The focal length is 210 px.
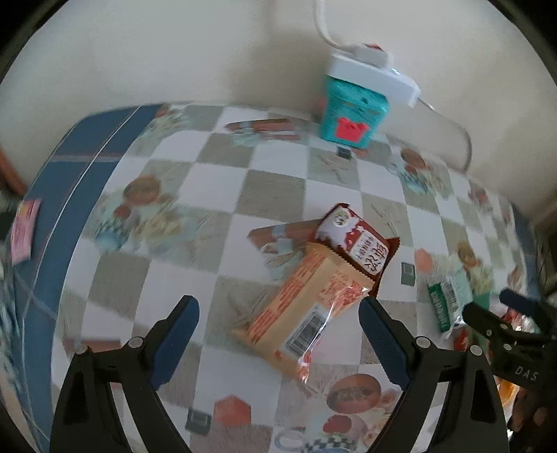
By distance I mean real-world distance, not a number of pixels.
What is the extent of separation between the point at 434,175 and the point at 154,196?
0.410 metres

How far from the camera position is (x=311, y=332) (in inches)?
5.17

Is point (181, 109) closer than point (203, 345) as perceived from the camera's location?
No

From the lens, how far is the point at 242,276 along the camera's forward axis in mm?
177

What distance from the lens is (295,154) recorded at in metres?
0.249

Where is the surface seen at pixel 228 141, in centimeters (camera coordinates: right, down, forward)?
(-6.2, -12.5, 24.8)

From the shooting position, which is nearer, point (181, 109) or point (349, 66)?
point (349, 66)

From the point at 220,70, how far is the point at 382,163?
0.279 m

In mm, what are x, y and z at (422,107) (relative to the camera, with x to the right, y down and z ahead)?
(233, -212, 235)

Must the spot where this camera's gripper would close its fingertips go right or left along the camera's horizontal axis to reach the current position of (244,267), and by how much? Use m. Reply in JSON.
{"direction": "left", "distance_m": 0.028}

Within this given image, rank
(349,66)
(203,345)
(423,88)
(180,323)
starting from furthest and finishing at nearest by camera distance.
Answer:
1. (423,88)
2. (349,66)
3. (203,345)
4. (180,323)

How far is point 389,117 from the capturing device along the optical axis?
27.3cm

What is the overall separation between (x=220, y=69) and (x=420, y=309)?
1.341ft

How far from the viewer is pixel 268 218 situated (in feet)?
0.670

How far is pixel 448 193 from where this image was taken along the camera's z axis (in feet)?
0.863

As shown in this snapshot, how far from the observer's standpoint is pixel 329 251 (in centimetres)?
17.2

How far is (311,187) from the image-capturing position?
0.227m

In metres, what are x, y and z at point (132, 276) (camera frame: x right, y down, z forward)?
(-0.134, 0.034, 0.163)

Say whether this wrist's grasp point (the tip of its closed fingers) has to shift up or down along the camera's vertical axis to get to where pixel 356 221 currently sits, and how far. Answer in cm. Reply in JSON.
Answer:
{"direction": "up", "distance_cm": 5.1}

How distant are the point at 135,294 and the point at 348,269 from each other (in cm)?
18.6

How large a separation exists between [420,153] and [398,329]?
0.353 meters

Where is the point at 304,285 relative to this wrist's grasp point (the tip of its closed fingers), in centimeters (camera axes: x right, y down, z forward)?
(2.0, -0.2, 2.0)

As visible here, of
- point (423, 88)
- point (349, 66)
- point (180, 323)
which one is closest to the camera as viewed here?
point (180, 323)

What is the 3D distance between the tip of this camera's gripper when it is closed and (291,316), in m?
0.020

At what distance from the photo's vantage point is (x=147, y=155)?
227mm

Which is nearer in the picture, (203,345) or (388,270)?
(203,345)

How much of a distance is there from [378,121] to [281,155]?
0.133 m
